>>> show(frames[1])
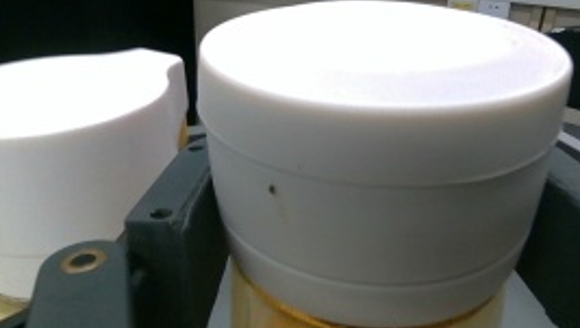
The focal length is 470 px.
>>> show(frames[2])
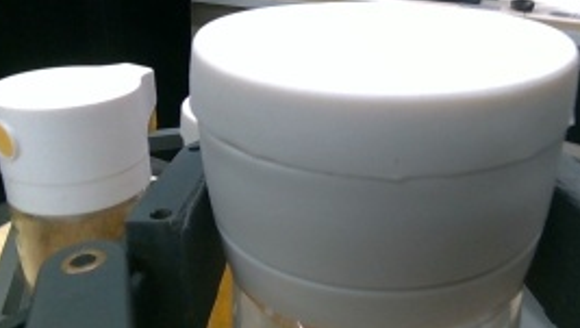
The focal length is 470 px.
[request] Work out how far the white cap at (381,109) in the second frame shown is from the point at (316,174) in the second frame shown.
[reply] 0.012 m
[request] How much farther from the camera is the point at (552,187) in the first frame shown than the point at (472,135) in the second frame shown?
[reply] 0.023 m
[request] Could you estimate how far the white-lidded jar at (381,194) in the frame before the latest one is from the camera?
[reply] 0.060 m
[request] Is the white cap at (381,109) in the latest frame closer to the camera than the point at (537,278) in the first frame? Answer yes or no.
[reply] yes
